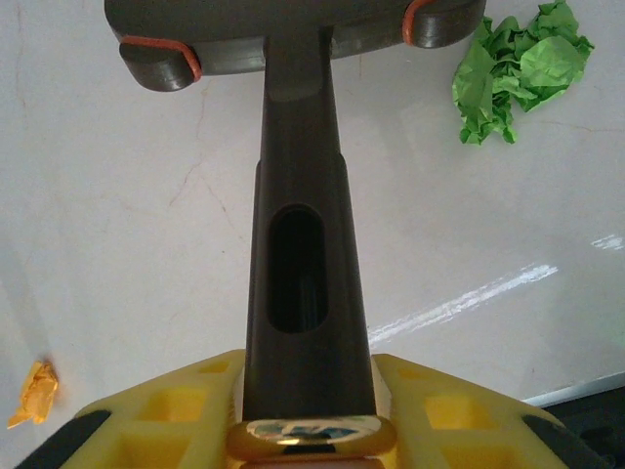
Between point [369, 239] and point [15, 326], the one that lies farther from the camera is point [15, 326].
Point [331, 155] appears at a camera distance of 9.0 cm.
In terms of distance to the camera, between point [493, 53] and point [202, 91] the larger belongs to point [202, 91].
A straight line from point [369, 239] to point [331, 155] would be 15.0 cm long.
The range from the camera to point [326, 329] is 6.9 cm.
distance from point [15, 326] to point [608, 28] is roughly 49.4 cm
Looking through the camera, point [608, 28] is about 17.7 cm away.
